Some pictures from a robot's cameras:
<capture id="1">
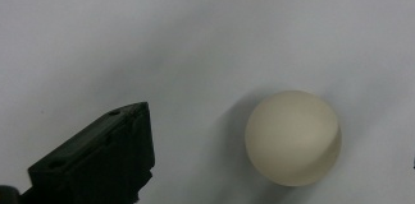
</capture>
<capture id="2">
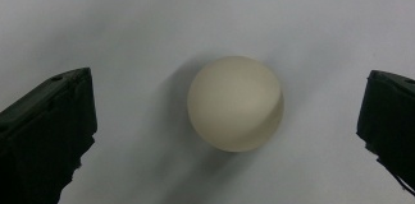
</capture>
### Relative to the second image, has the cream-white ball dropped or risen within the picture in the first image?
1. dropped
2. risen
1

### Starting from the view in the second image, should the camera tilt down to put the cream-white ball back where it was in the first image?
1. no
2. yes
1

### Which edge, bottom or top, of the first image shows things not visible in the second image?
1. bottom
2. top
2

